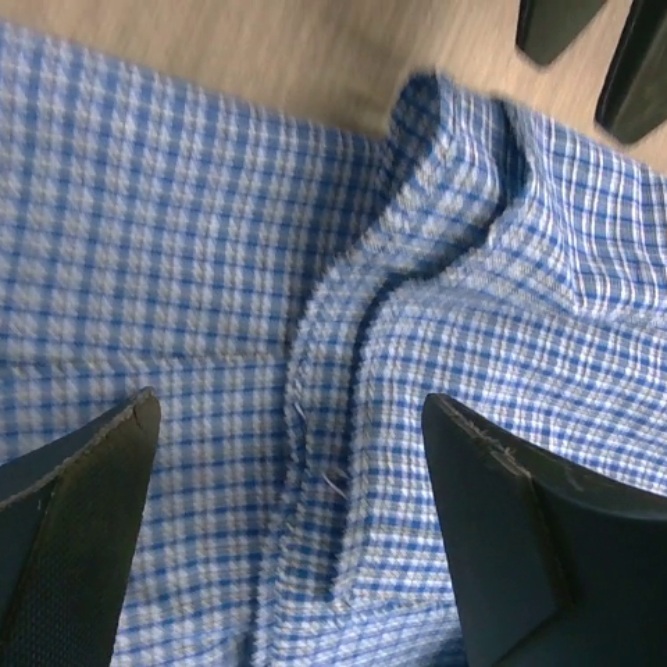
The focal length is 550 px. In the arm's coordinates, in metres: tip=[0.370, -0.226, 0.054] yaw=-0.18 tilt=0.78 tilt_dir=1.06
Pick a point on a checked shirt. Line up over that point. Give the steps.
Checked shirt: at (142, 250)
Going straight down, the gripper lands at: (274, 385)
Error right in the picture ~ -0.038 m
Error up in the picture ~ 0.041 m
Picture right, in the arm's axes = (cos(yaw), sin(yaw)) = (cos(-0.18), sin(-0.18)) = (0.984, -0.179)
Picture up, in the arm's axes = (-sin(yaw), cos(yaw)) = (0.179, 0.984)
Move = error right * picture right + error up * picture up = -0.038 * (0.984, -0.179) + 0.041 * (0.179, 0.984) = (-0.030, 0.047) m
New position = tip + move = (0.370, -0.226) + (-0.030, 0.047) = (0.340, -0.179) m
Distance to move = sqrt((-0.030)**2 + 0.047**2) = 0.056 m
Lined up already (within 0.02 m)? 0.056 >= 0.02, so no
